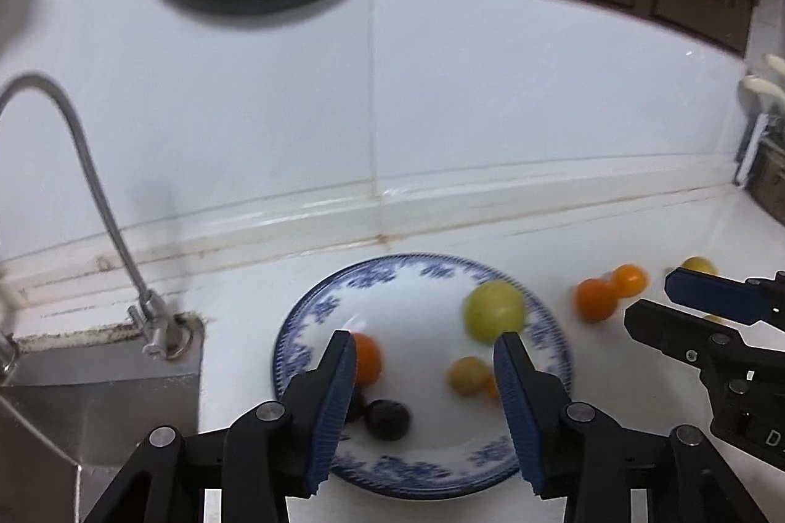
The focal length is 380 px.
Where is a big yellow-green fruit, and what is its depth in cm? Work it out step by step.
Location: (496, 305)
Edges: (464, 325), (523, 296)
Size in the image = sqrt((523 - 464)^2 + (325 - 296)^2) = 66 px
Real size: about 4.7 cm
Distance = focal length * real size / size in the image = 380 * 4.7 / 66 = 27.1 cm
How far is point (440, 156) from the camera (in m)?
0.361
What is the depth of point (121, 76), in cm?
21.0
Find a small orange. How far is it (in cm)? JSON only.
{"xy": [369, 355], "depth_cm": 23.4}
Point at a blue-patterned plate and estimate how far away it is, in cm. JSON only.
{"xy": [403, 300], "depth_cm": 30.7}
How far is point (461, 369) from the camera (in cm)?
23.5
